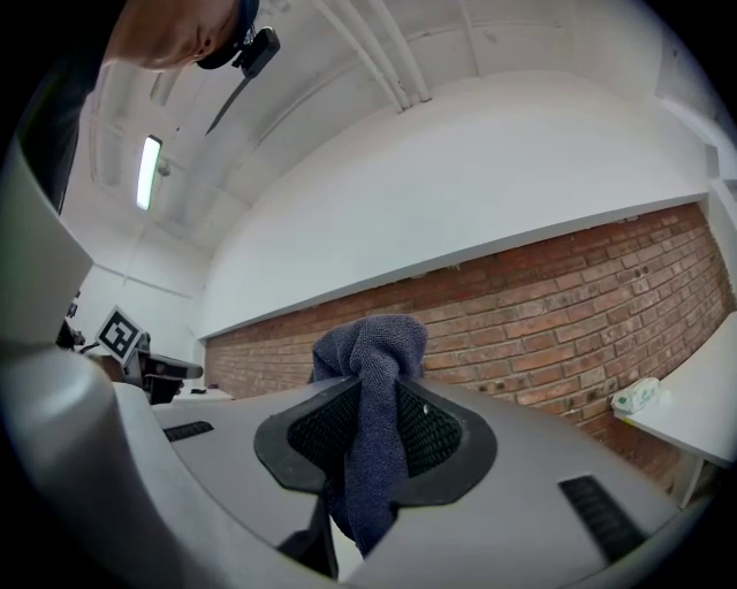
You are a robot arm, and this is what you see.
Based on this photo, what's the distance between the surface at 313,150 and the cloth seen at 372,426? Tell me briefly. My estimate is 218.8 cm.
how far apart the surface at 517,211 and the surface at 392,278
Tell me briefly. Close to 51.4 cm.
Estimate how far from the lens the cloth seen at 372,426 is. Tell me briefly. Roughly 9.0 cm.
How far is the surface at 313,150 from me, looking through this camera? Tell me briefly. Somewhere near 146.2 cm.
